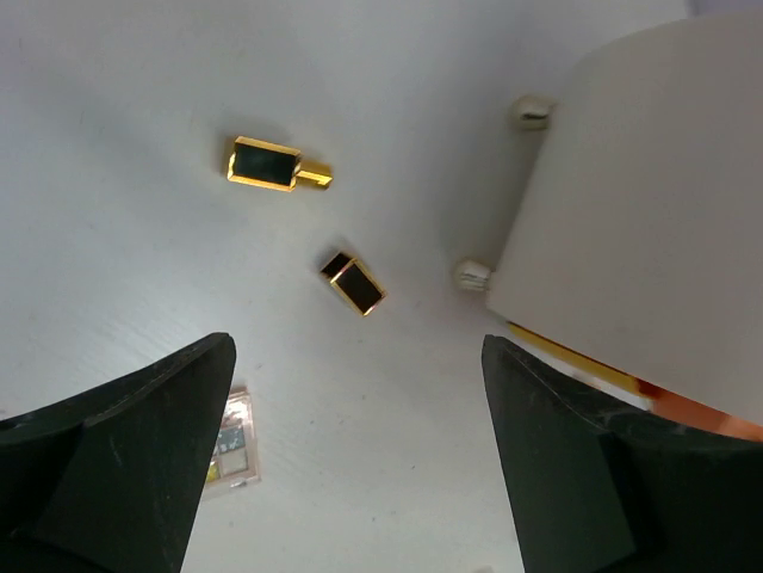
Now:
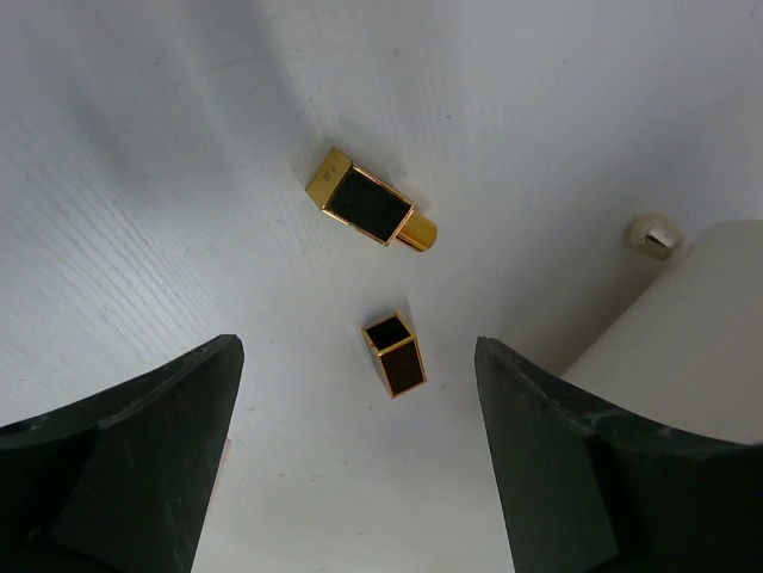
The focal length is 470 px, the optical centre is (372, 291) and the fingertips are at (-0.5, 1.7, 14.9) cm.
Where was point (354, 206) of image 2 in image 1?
[251, 168]
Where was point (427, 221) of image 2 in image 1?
[320, 163]
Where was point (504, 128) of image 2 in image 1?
[353, 74]
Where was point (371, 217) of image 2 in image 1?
[269, 172]
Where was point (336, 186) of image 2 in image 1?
[232, 157]
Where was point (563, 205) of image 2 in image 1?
[437, 117]
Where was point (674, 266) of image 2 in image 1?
[552, 126]
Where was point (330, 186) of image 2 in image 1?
[229, 160]
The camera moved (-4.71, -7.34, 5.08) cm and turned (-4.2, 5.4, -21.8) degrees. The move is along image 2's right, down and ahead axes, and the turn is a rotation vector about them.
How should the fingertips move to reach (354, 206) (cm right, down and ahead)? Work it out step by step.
Match in image 1: (251, 168)
Lens distortion: small
Without the rotation = (251, 168) rotated by (4.2, -5.4, 21.8) degrees = (264, 81)
Shift in y = 81 - 206 = -125 px
Pixels from centre = 81 - 291 = -210 px
Depth = (focal length · move down - pixels from centre · move ahead) / shift = (470 · (-7.34) - (-210) · 5.08) / (-125) = (-3449.8 - (-1066.8)) / (-125) = -2383 / (-125) = 19.1 cm
Right of the camera = (x - centre x) · depth / focal length = (354 - 372) · 19.1 / 470 = -0.7 cm
Down from the camera = (y - centre y) · depth / focal length = (206 - 291) · 19.1 / 470 = -3.5 cm
Offset = (right, down, depth) - fingertips = (-0.7, -3.5, 19.1) - (-0.5, 1.7, 14.9) = (-0.2, -5.2, 4.2) cm
Would closing now pinch that exact spot? no
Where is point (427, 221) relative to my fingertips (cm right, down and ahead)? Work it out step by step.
Match in image 1: (320, 163)
Lens distortion: small
Without the rotation = (320, 163) rotated by (4.2, -5.4, 21.8) degrees = (334, 105)
Shift in y = 105 - 221 = -116 px
Pixels from centre = 105 - 291 = -186 px
Depth = (focal length · move down - pixels from centre · move ahead) / shift = (470 · (-7.34) - (-186) · 5.08) / (-116) = (-3449.8 - (-944.88)) / (-116) = -2504.92 / (-116) = 21.6 cm
Right of the camera = (x - centre x) · depth / focal length = (427 - 372) · 21.6 / 470 = 2.5 cm
Down from the camera = (y - centre y) · depth / focal length = (221 - 291) · 21.6 / 470 = -3.2 cm
Offset = (right, down, depth) - fingertips = (2.5, -3.2, 21.6) - (-0.5, 1.7, 14.9) = (3.0, -4.9, 6.7) cm
Would closing now pinch that exact spot? no
